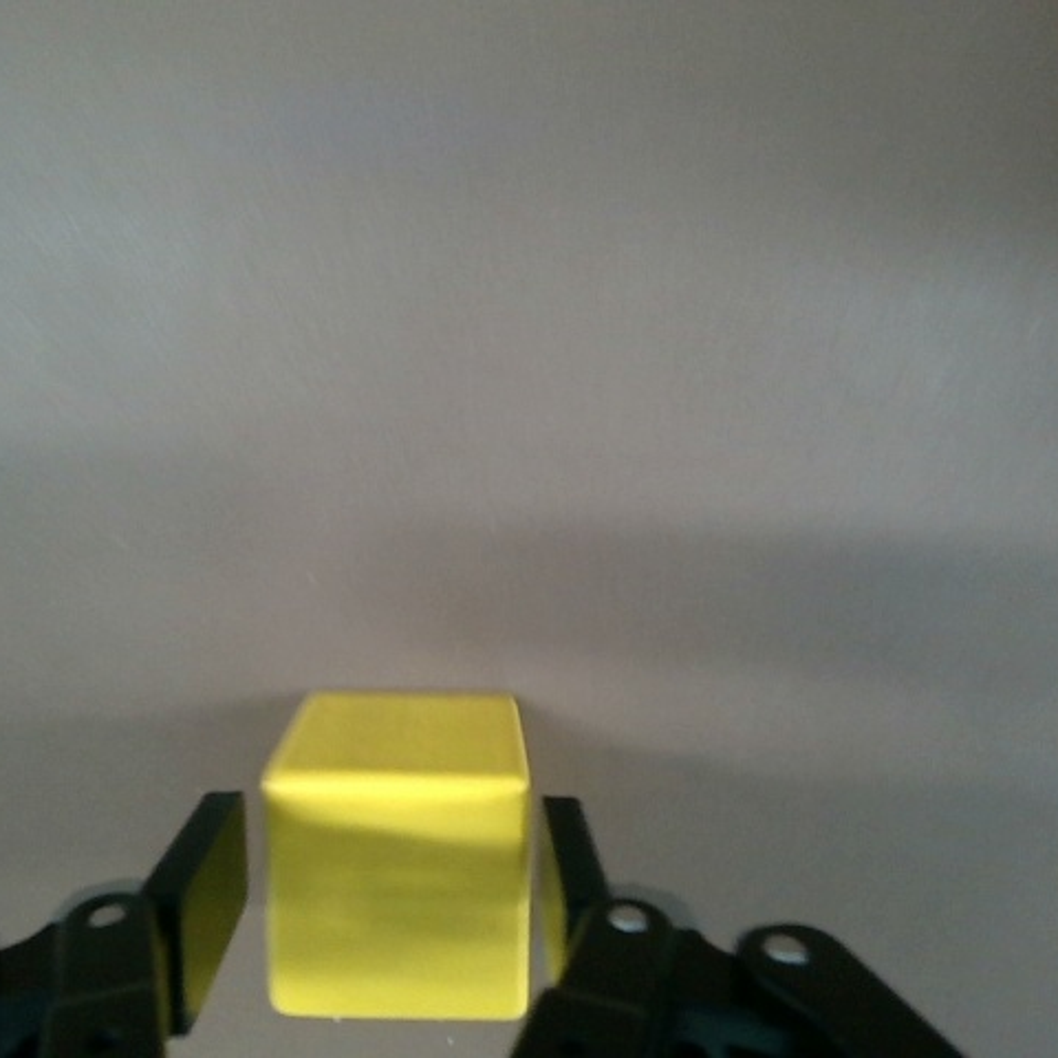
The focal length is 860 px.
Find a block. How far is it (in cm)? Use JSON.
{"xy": [402, 884], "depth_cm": 15.3}
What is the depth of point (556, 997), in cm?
9.2
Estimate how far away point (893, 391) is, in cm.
18.9
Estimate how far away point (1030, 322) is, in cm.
18.6
